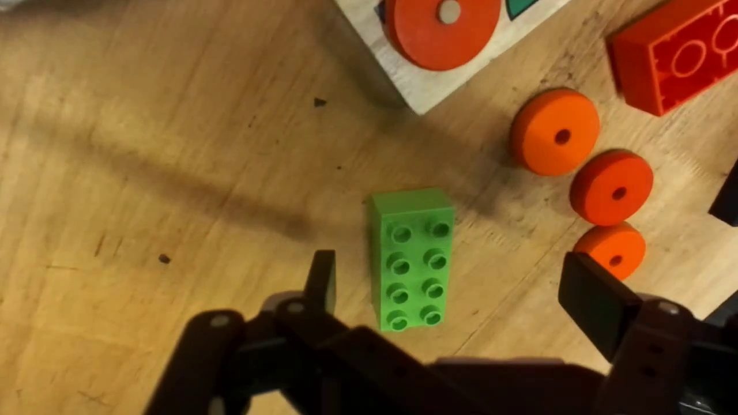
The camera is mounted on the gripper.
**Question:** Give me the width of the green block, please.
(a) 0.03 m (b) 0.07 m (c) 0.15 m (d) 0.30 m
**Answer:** (a) 0.03 m

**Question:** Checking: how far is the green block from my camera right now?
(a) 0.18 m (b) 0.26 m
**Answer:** (a) 0.18 m

